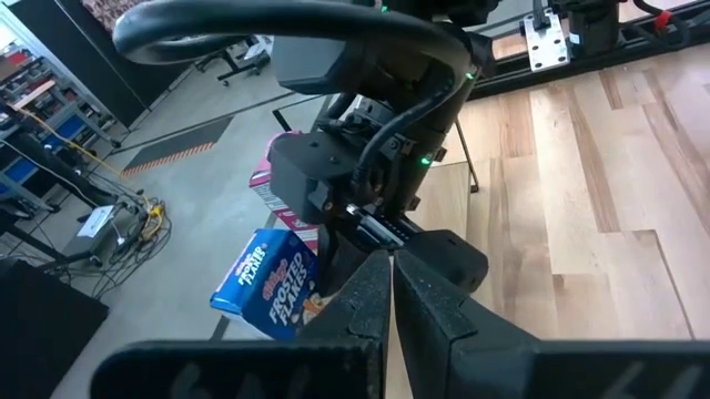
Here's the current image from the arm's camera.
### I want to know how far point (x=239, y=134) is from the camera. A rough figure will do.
3.2 m

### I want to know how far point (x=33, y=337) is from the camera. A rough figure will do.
1.8 m

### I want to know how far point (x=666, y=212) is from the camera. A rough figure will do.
0.3 m

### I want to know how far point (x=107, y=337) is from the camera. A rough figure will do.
2.0 m

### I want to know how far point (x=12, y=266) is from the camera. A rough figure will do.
1.8 m

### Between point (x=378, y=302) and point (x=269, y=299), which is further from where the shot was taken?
Point (x=269, y=299)

